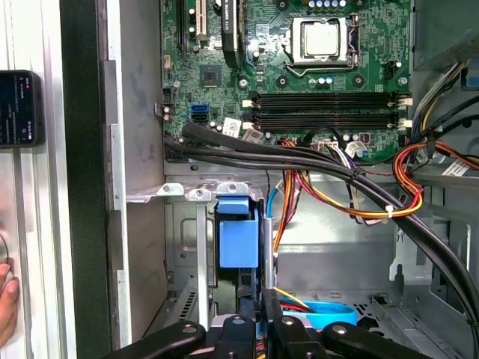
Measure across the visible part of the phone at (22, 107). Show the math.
Physical size ≈ 8.0 cm
Edge pixels: (22, 70), (22, 147)
Size in pixels = 147 - 70 = 77 px
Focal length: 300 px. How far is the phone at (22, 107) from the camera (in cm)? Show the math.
Depth = focal length * physical size / size in pixels = 300 * 8.0 / 77 = 31.2 cm
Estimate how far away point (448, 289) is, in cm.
30.5
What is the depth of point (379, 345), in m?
0.10
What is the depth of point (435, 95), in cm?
27.9
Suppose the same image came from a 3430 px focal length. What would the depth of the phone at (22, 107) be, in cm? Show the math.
Depth = focal length * physical size / size in pixels = 3430 * 8.0 / 77 = 356.4 cm
